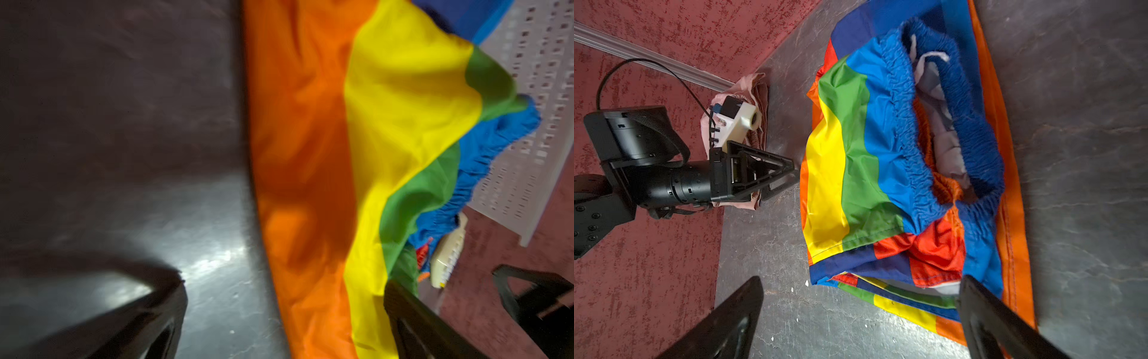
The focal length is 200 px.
hand move to the blue waistband at 947,124	Right by 77 millimeters, then up by 47 millimeters, then forward by 106 millimeters
